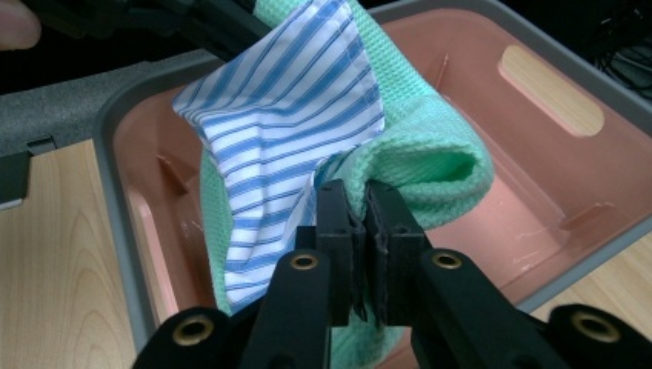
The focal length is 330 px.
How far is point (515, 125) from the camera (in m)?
0.247
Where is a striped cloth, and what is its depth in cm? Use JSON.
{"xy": [282, 111], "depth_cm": 13.0}
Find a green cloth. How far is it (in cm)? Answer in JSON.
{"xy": [426, 157], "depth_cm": 10.7}
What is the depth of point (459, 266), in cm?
6.8
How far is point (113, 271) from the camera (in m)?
0.218
